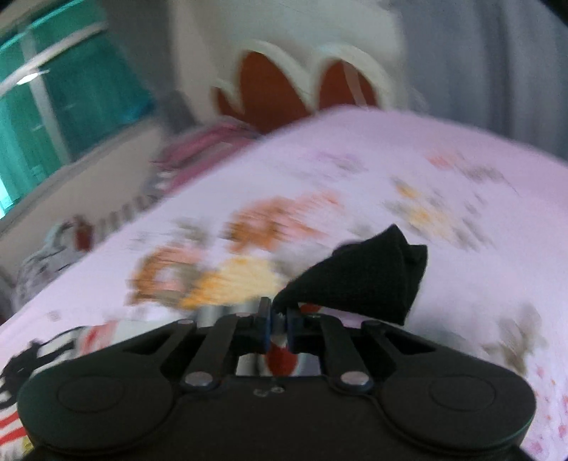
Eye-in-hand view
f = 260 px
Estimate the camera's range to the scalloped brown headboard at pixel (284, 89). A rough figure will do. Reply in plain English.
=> Its depth is about 102 centimetres.
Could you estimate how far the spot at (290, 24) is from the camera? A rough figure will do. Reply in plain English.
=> Close to 81 centimetres.
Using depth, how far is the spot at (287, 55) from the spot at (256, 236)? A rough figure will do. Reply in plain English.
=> Roughly 98 centimetres in a straight line.
